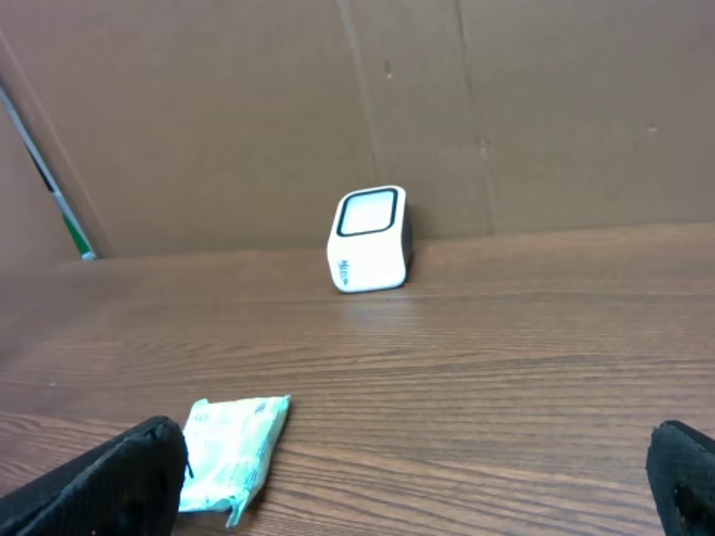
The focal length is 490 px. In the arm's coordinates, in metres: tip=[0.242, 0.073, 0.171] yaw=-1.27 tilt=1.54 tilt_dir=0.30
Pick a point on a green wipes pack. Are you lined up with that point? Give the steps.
Green wipes pack: at (234, 429)
Spot straight below the gripper: below the picture
Offset right in the picture ≈ -0.162 m
Offset up in the picture ≈ 0.179 m
Picture right, in the arm's axes = (cos(yaw), sin(yaw)) = (cos(-1.27), sin(-1.27)) = (0.296, -0.955)
Picture up, in the arm's axes = (-sin(yaw), cos(yaw)) = (0.955, 0.296)
Move = offset right * picture right + offset up * picture up = -0.162 * (0.296, -0.955) + 0.179 * (0.955, 0.296) = (0.123, 0.208) m
Target = tip + move = (0.242, 0.073) + (0.123, 0.208) = (0.365, 0.281) m
Distance to move = sqrt(0.123^2 + 0.208^2) = 0.242 m
Lined up (within 0.02 m)? 0.242 >= 0.02, so no
